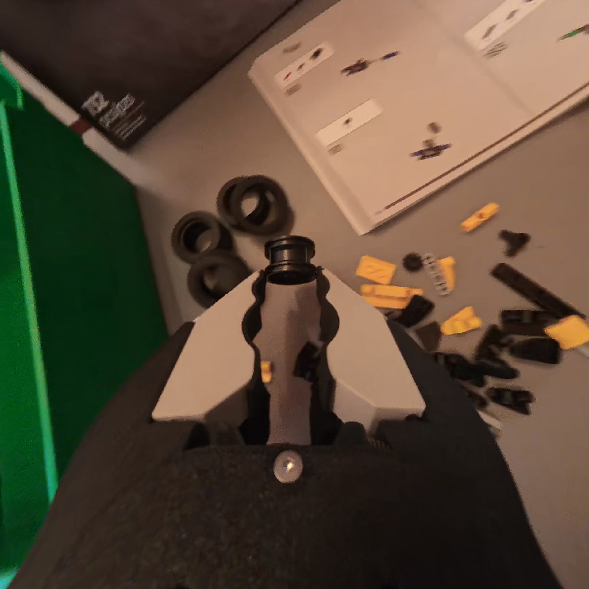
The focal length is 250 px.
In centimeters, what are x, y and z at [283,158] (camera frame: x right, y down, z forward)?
(-1.0, -11.6, 21.1)

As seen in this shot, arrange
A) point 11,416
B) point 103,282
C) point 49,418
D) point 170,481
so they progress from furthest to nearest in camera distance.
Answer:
1. point 11,416
2. point 103,282
3. point 49,418
4. point 170,481

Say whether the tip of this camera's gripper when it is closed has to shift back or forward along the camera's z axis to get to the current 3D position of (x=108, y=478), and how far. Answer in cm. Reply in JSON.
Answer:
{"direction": "back", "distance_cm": 10.2}

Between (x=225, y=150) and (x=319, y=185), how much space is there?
94 millimetres

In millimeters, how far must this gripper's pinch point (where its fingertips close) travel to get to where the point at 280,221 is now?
56

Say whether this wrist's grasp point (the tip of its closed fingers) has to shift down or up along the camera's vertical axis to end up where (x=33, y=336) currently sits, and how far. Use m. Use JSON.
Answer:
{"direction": "down", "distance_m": 0.032}

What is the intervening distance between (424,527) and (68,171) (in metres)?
0.234

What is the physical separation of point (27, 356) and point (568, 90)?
0.481m

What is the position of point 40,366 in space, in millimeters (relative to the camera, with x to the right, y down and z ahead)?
(-106, 30, 103)

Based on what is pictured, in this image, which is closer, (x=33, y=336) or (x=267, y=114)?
(x=33, y=336)

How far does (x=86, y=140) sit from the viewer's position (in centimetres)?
25.5

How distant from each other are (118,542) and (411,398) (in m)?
0.067

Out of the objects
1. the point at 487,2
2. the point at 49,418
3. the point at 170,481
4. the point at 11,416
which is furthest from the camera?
the point at 11,416

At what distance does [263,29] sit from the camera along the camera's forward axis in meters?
0.231

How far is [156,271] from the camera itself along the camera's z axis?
0.718ft

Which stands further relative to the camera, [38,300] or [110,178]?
[110,178]

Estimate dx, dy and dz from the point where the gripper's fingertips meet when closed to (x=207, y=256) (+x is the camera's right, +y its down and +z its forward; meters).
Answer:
(-0.059, -0.011, 0.015)

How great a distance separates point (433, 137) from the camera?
0.184 m

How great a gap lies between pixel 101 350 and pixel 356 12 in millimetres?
324

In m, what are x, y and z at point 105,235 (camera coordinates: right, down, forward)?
(-0.130, -0.040, 0.170)

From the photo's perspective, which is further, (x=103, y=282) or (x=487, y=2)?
(x=487, y=2)

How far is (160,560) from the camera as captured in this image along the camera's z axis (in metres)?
0.039

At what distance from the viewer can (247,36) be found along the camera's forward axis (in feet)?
0.739

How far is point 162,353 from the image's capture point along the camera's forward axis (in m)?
0.080

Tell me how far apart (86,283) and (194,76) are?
0.698 ft

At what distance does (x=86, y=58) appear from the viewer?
179 mm

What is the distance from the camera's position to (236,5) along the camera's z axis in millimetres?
204
